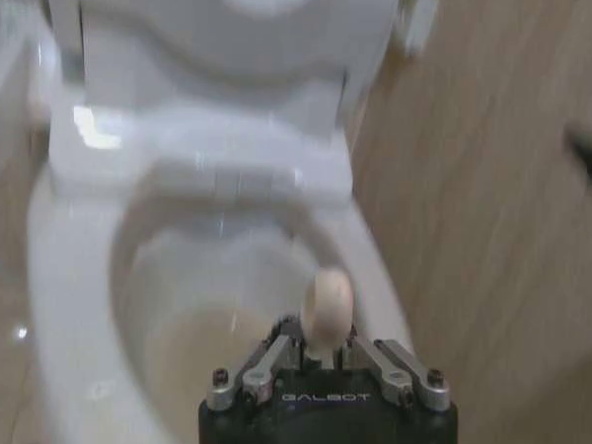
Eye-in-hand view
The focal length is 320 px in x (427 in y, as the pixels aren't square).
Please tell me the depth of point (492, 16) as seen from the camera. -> 54.6 cm
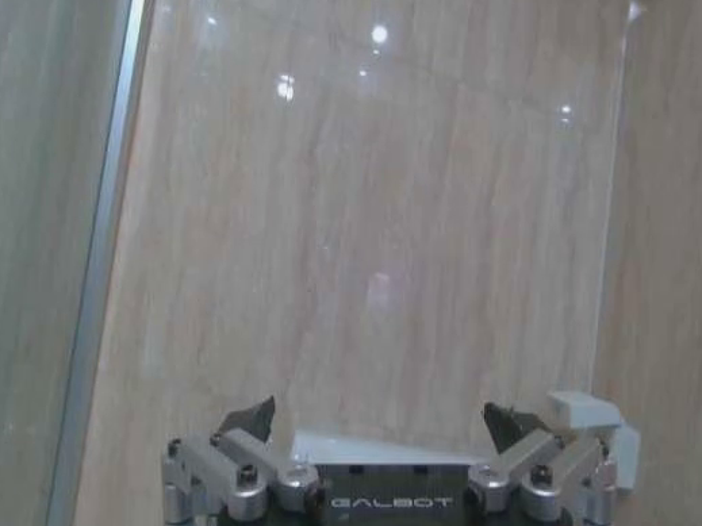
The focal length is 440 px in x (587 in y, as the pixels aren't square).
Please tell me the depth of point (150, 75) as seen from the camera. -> 79.1 cm
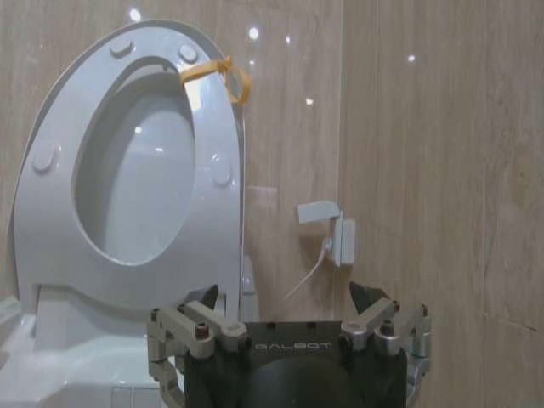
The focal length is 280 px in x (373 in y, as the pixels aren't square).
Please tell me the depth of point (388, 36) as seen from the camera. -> 51.9 cm
